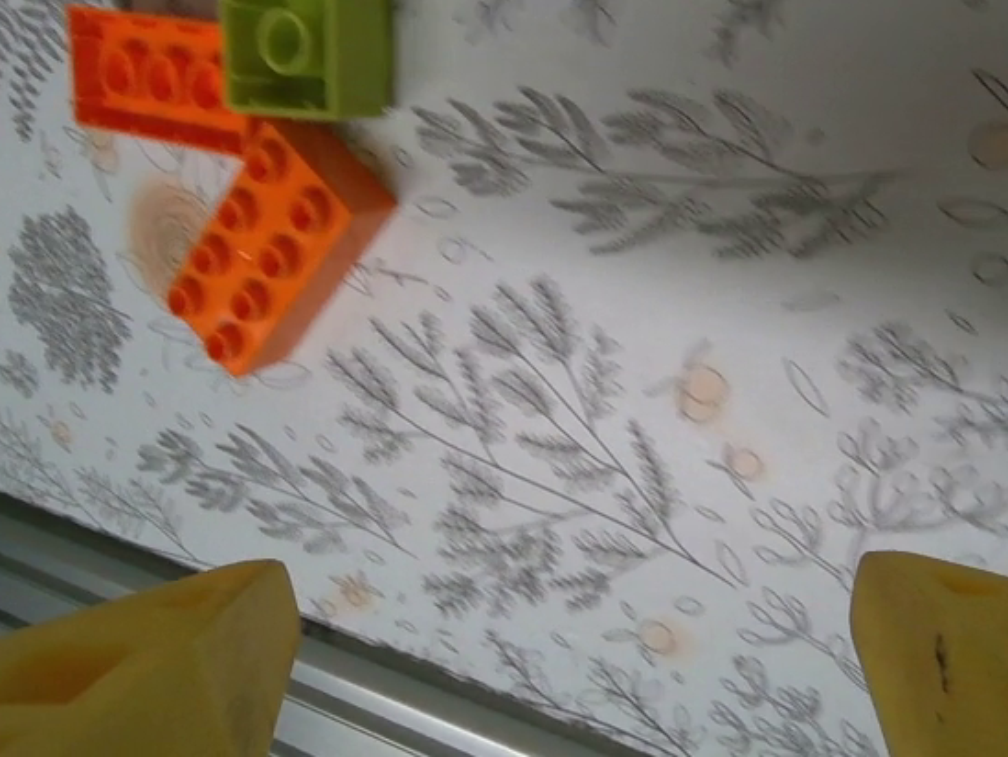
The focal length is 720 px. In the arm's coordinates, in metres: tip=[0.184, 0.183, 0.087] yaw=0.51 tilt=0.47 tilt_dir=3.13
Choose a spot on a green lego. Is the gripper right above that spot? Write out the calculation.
Green lego: pixel (305, 26)
Where the gripper would land: (706, 406)
Gap right in the picture ≈ -0.083 m
Gap up in the picture ≈ 0.084 m
Picture right, in the arm's axes = (cos(yaw), sin(yaw)) = (cos(0.51), sin(0.51)) = (0.873, 0.488)
Picture up, in the arm's axes = (-sin(yaw), cos(yaw)) = (-0.488, 0.873)
Move = gap right × picture right + gap up × picture up = -0.083 × (0.873, 0.488) + 0.084 × (-0.488, 0.873) = (-0.113, 0.033) m
Target = tip + move = (0.184, 0.183) + (-0.113, 0.033) = (0.071, 0.216) m
Distance to move = √((-0.113)² + 0.033²) = 0.118 m
Lined up (within 0.02 m)? 0.118 ≥ 0.02, so no
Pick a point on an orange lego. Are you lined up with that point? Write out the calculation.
Orange lego: pixel (305, 206)
Where the gripper would land: (706, 406)
Gap right in the picture ≈ -0.089 m
Gap up in the picture ≈ 0.045 m
Picture right, in the arm's axes = (cos(yaw), sin(yaw)) = (cos(0.51), sin(0.51)) = (0.873, 0.488)
Picture up, in the arm's axes = (-sin(yaw), cos(yaw)) = (-0.488, 0.873)
Move = gap right × picture right + gap up × picture up = -0.089 × (0.873, 0.488) + 0.045 × (-0.488, 0.873) = (-0.100, -0.004) m
Target = tip + move = (0.184, 0.183) + (-0.100, -0.004) = (0.084, 0.179) m
Distance to move = √((-0.100)² + (-0.004)²) = 0.100 m
Lined up (within 0.02 m)? 0.100 ≥ 0.02, so no
